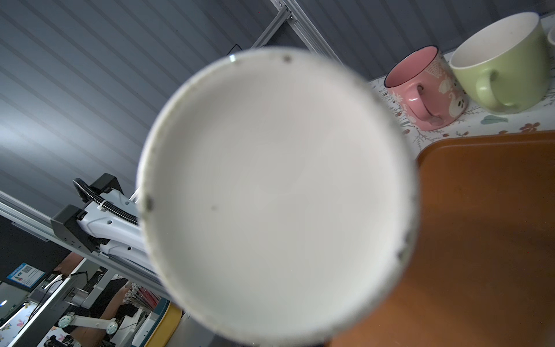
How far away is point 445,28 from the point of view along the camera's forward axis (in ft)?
1.552

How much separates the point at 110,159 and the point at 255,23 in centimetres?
64.7

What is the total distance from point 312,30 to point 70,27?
2.477ft

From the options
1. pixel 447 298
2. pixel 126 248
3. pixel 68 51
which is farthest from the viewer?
pixel 68 51

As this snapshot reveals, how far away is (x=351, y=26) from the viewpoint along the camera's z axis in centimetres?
62.6

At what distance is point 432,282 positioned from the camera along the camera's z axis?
0.238 meters

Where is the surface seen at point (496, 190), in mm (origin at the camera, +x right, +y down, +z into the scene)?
(287, 25, 243)

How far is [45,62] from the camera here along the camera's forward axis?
54.2 cm

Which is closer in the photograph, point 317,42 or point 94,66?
point 94,66

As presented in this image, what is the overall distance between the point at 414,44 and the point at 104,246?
2.873 ft

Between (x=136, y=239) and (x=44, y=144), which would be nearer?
(x=136, y=239)

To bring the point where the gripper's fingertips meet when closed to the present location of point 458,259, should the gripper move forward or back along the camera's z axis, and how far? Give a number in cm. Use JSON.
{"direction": "forward", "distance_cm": 13.8}

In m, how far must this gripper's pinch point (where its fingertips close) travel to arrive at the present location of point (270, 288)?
0.031

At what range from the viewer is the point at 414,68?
36.5cm

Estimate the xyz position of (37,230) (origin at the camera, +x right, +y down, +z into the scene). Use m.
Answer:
(-0.679, 0.171, 0.572)

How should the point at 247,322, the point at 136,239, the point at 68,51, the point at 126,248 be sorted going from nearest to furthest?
1. the point at 247,322
2. the point at 136,239
3. the point at 126,248
4. the point at 68,51

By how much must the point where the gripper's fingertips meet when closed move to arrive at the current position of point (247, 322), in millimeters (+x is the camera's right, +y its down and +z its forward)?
(-6, -4, -32)

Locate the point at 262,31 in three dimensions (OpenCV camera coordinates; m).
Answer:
(-0.017, -0.465, 0.698)

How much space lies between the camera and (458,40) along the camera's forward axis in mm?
475

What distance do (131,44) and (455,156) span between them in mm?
839

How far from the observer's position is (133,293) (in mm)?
789

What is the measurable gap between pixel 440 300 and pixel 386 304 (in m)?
0.061

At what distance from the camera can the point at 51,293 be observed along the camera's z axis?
64.4cm

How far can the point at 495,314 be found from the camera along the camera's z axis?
18.9cm

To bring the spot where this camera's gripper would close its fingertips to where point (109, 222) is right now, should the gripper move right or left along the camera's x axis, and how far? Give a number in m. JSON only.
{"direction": "left", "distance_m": 0.242}

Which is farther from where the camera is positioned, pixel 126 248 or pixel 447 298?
pixel 126 248

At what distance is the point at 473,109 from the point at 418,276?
288 mm
